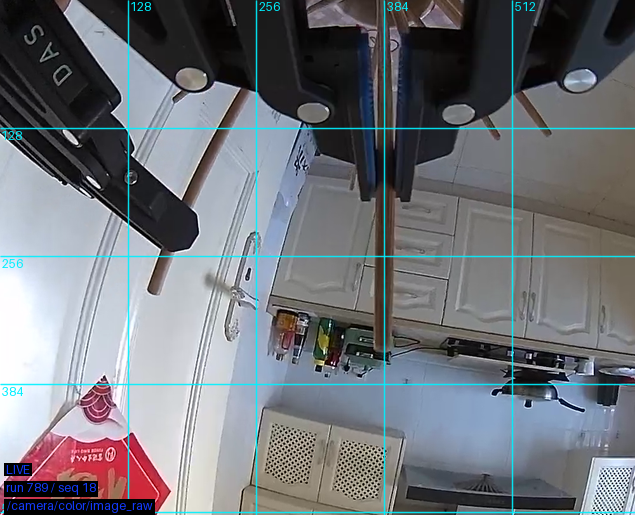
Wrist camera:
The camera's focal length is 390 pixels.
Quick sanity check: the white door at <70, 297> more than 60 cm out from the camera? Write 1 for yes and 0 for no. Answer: 0
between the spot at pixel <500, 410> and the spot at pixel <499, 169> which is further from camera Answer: the spot at pixel <500, 410>
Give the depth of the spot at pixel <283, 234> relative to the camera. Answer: 185 cm
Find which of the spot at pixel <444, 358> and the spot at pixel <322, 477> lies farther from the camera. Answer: the spot at pixel <444, 358>
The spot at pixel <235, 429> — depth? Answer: 165 cm
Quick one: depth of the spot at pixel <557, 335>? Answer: 156 cm
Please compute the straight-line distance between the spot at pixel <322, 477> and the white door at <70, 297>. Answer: 173 cm
